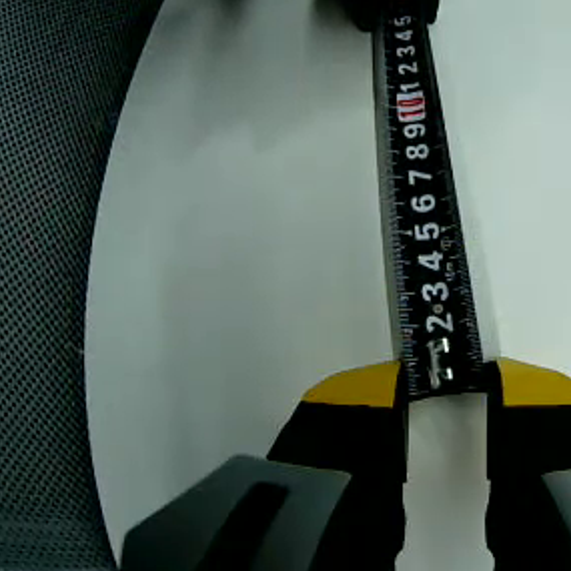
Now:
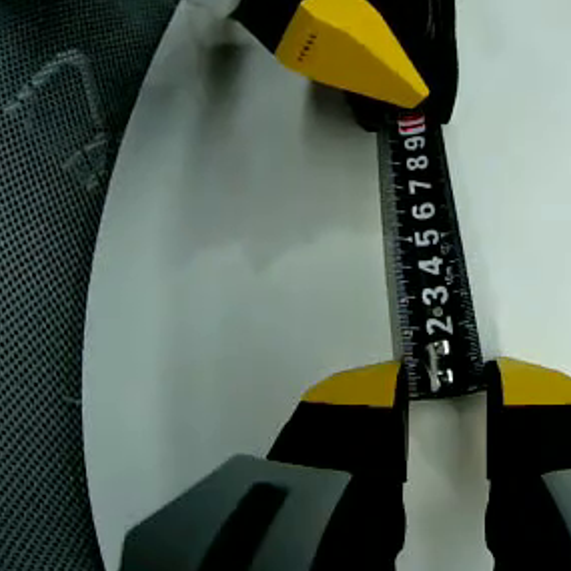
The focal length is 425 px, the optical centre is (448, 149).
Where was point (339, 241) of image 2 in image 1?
[338, 125]
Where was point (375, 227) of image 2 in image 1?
[371, 112]
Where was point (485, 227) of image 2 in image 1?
[468, 110]
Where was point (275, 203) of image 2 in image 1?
[281, 98]
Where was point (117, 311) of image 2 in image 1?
[128, 210]
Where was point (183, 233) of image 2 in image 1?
[195, 132]
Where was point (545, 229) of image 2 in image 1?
[522, 112]
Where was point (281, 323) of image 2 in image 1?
[283, 199]
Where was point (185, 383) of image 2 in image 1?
[189, 266]
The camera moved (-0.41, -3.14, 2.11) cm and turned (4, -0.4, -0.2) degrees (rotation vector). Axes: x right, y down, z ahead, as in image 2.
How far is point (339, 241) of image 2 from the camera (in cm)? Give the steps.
Match in image 1: (338, 125)
Lens distortion: small
With the camera's turn undone = (338, 125) rotated by (-4, 0.4, 0.2) degrees = (341, 154)
Parallax in y = 154 − 241 = -87 px
Pixels from centre = 154 − 149 = 5 px
Depth = (focal length × move down − pixels from centre × move ahead) ÷ parallax = (425 × (-3.14) − 5 × 2.11) ÷ (-87) = (-1334.5 − 10.55) ÷ (-87) = -1345.05 ÷ (-87) = 15.5 cm
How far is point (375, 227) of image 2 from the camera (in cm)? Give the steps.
Match in image 1: (371, 112)
Lens distortion: small
With the camera's turn undone = (371, 112) rotated by (-4, 0.4, 0.2) degrees = (374, 142)
Parallax in y = 142 − 227 = -85 px
Pixels from centre = 142 − 149 = -7 px
Depth = (focal length × move down − pixels from centre × move ahead) ÷ parallax = (425 × (-3.14) − (-7) × 2.11) ÷ (-85) = (-1334.5 − (-14.77)) ÷ (-85) = -1319.73 ÷ (-85) = 15.5 cm
